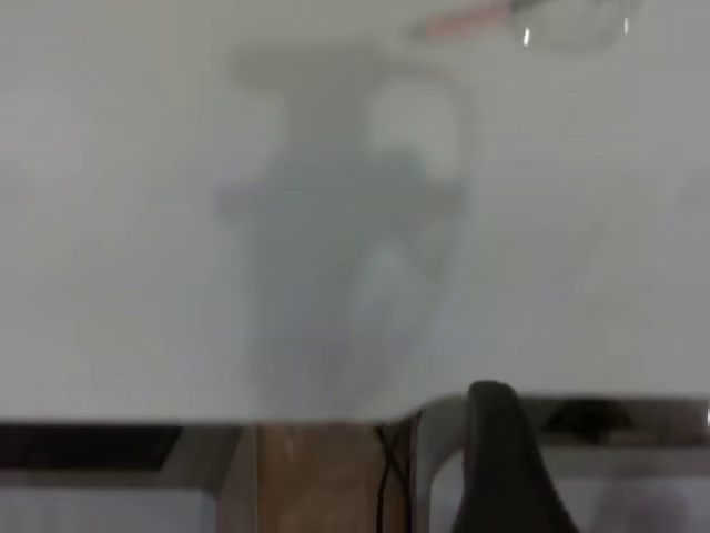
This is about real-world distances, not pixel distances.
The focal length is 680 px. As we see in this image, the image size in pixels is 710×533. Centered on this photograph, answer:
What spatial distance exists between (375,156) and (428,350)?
0.142 meters

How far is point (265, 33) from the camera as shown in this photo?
435 millimetres

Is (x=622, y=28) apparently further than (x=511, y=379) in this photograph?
No

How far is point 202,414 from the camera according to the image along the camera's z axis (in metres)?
0.494

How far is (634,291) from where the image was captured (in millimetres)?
475

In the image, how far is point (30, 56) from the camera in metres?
0.437

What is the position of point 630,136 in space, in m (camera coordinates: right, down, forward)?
(0.176, -0.091, 0.451)

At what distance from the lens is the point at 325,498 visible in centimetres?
141.0

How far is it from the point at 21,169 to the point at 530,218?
0.341m

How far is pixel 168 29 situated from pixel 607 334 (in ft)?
1.177

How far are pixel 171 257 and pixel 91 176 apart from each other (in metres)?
0.073

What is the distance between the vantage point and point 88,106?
0.444m

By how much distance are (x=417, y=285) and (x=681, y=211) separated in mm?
184

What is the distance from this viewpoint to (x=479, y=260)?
1.538 ft

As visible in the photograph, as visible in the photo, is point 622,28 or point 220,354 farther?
point 220,354

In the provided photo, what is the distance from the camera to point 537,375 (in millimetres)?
488

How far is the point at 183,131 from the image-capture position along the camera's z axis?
44.8 cm

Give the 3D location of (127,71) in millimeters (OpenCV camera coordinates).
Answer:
(-151, -130, 439)

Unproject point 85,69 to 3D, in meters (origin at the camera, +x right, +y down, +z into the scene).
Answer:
(-0.177, -0.131, 0.439)

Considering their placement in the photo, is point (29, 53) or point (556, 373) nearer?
point (29, 53)

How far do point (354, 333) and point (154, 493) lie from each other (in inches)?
13.19
